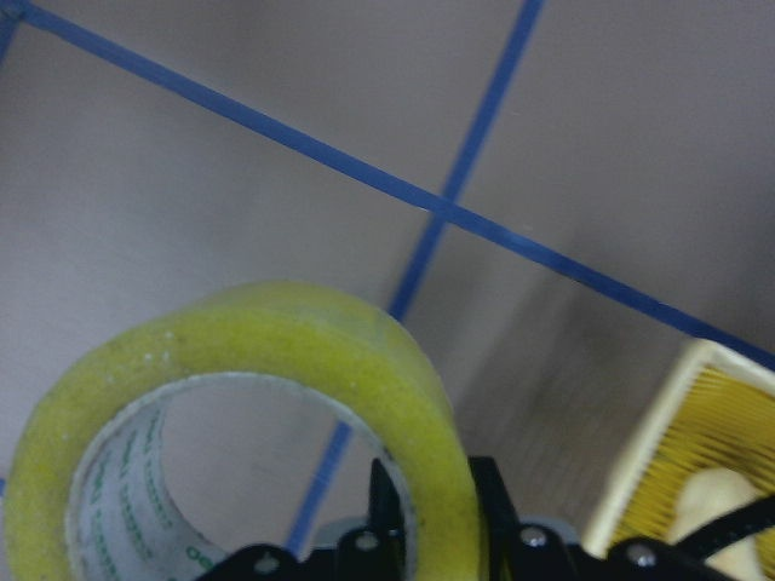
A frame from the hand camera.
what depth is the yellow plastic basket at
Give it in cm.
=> 27.8 cm
